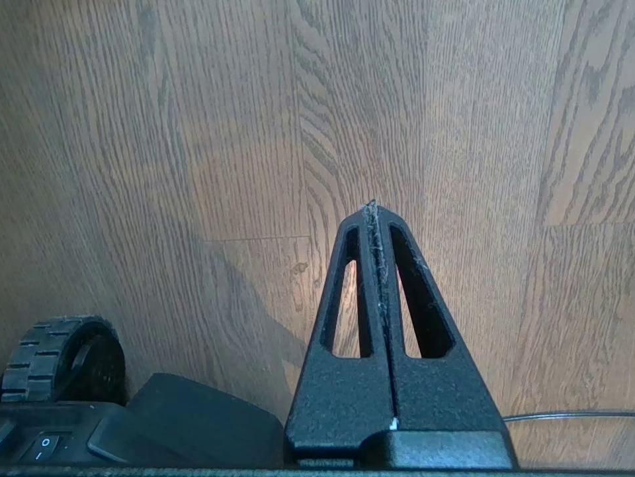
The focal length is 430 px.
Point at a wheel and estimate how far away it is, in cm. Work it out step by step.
Position in the image: (67, 360)
Edge pixels: (10, 358), (124, 360)
Size in pixels = √((124 − 10)² + (360 − 358)²) = 114 px
Physical size ≈ 12.2 cm
Distance = focal length × physical size / size in pixels = 430 × 12.2 / 114 = 46.0 cm
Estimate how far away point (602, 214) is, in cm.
45.4
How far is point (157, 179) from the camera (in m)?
0.457
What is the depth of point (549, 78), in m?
0.402
